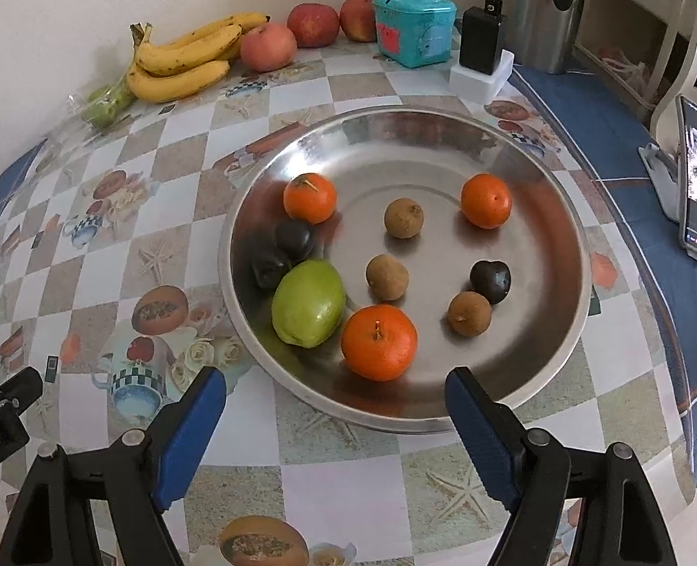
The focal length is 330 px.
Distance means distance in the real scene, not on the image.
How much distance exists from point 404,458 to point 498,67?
37.1cm

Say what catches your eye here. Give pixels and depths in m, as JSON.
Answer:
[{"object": "teal box", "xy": [414, 26], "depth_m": 0.269}, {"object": "shiny silver tray", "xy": [536, 194], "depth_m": 0.202}, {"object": "green mango", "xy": [307, 303], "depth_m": 0.166}]

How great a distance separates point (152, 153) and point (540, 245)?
38.3cm

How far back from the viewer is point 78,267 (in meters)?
0.239

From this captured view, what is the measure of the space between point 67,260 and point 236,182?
8.11 inches

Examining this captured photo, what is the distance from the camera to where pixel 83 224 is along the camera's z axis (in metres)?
0.264

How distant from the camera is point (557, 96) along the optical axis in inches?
11.52

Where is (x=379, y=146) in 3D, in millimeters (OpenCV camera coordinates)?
(26, -111, 248)

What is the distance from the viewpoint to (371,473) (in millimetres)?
155

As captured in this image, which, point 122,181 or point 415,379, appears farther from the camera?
point 122,181

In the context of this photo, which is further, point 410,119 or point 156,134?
point 156,134

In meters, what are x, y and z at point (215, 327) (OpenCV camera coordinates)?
(-0.087, 0.029, 0.200)

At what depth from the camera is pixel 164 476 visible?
59mm

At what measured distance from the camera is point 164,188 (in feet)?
0.875

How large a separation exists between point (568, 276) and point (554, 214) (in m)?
0.047

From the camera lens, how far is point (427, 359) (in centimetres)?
18.1

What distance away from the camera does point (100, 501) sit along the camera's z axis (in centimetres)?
14.4

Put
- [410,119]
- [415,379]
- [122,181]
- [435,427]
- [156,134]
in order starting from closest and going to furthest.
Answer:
[435,427], [415,379], [410,119], [122,181], [156,134]
